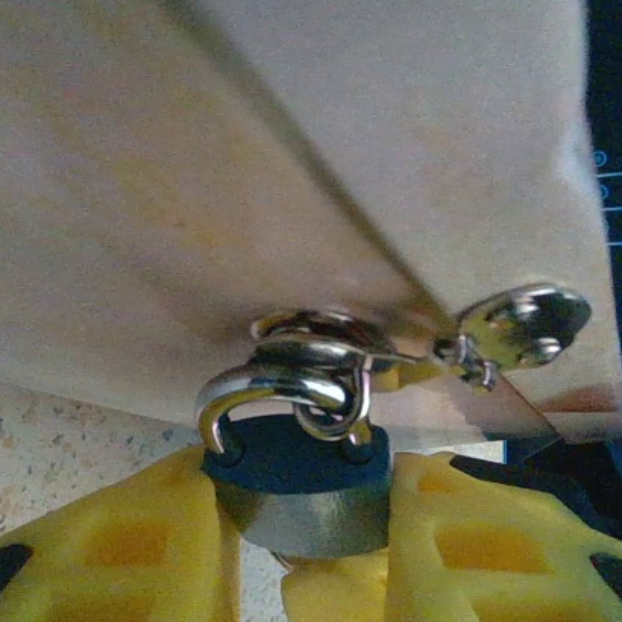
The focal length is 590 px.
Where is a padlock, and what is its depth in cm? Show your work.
Location: (305, 496)
Endpoints: (213, 480), (389, 492)
Apparent size = sqrt((389 - 213)**2 + (492 - 480)**2) = 176 px
True size ~ 2.3 cm
Depth = focal length * true size / apparent size = 590 * 2.3 / 176 = 7.7 cm
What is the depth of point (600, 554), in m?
0.061
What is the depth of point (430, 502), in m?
0.073
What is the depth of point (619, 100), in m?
0.622
